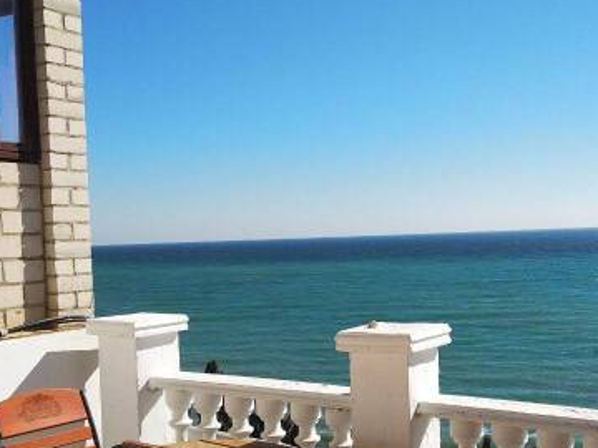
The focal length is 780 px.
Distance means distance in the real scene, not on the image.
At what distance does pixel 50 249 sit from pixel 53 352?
875mm

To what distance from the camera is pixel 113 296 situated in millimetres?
79359

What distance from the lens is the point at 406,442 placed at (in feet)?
11.0

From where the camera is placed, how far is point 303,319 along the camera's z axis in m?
55.9

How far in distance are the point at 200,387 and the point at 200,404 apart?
11 cm

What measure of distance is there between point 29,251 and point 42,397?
152 centimetres

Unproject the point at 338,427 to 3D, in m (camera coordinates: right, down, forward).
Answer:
(0.18, 0.97, 3.64)

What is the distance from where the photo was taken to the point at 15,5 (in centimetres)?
556

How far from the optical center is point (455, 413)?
128 inches

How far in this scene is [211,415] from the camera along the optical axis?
4262 mm

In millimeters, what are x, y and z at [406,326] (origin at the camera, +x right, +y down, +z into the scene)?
(490, 467, 3501)

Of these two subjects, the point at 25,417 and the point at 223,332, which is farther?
the point at 223,332

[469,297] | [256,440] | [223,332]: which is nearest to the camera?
[256,440]

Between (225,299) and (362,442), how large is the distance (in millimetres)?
69222

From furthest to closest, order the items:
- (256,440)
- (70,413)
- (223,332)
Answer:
(223,332) → (70,413) → (256,440)

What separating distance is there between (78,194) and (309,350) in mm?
37155

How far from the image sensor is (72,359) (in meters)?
4.98

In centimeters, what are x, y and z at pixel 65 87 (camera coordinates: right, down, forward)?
(-160, -94, 567)

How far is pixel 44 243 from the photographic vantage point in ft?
18.2

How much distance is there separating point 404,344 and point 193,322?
55257 millimetres

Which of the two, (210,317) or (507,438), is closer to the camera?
(507,438)

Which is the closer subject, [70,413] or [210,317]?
[70,413]

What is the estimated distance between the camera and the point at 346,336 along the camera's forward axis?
351 cm
